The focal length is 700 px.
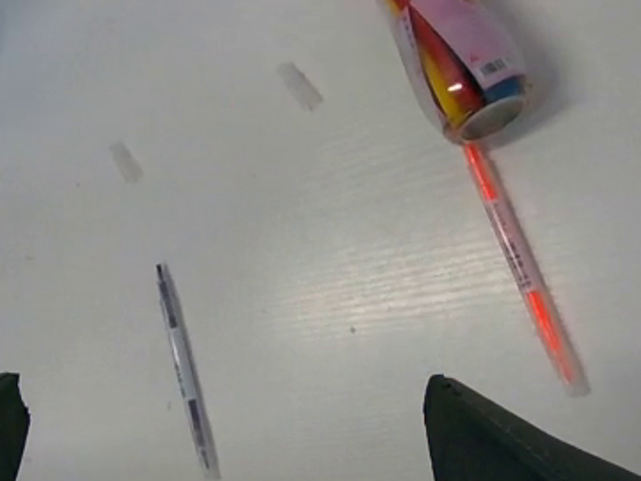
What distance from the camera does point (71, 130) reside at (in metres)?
0.510

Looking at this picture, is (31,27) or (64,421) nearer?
(64,421)

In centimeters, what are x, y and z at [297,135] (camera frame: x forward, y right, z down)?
(41.4, -1.4, -6.0)

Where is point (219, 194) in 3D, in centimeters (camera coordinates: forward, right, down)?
(44.0, -6.4, -2.9)

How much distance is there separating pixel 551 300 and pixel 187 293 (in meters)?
0.224

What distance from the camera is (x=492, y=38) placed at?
1.064 feet

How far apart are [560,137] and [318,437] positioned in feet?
0.669

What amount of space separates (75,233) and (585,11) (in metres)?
0.357

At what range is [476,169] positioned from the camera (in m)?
0.358

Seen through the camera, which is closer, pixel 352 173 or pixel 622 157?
pixel 622 157

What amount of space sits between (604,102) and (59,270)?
380mm

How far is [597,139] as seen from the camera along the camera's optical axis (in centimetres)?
33.5

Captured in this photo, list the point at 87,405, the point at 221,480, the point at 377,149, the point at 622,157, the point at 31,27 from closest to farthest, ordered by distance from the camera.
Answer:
the point at 622,157, the point at 377,149, the point at 221,480, the point at 87,405, the point at 31,27

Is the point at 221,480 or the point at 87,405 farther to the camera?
the point at 87,405

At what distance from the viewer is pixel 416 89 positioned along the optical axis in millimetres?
342

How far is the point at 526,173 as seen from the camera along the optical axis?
0.350 meters

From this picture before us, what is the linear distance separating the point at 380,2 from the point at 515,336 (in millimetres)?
180

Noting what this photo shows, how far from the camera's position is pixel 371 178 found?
0.390 m

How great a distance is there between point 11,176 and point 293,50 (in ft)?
0.887

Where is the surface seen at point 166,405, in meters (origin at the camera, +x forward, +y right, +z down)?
(0.454, -0.104, 0.111)

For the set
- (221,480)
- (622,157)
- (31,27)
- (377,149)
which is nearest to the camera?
(622,157)

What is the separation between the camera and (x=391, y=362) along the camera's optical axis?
1.239ft

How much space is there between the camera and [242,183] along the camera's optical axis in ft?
1.416
